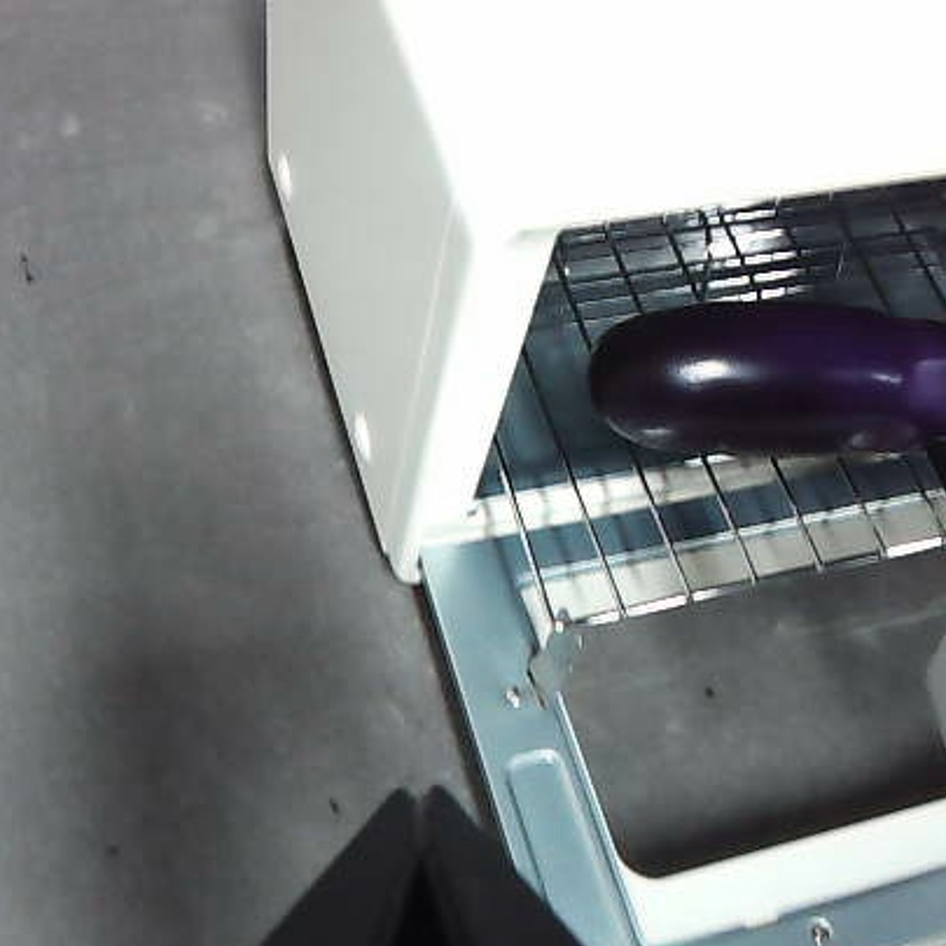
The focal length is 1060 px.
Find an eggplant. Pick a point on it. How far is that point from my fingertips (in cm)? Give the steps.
Where the fingertips would meet: at (430, 817), depth ≈ 12.3 cm
Eggplant: at (743, 379), depth ≈ 30.1 cm
Forward = object depth − fingertip depth = 30.1 − 12.3 = 17.8 cm
Right of the fingertips ≈ 9.0 cm
Down from the fingertips ≈ -8.1 cm
Distance = √(forward² + right² + down²) = √(17.8² + 9.0² + (-8.1)²) = 21.5 cm
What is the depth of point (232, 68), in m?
0.525
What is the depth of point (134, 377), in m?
0.435
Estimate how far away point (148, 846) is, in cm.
34.9
